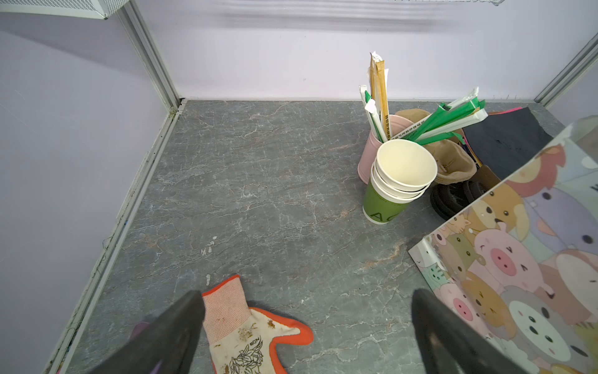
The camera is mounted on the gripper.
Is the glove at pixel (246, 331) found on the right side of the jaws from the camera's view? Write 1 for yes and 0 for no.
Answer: 0
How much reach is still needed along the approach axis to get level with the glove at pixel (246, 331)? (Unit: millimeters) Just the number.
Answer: 114
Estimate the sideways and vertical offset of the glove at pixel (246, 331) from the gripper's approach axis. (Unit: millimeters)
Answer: left 78; down 219
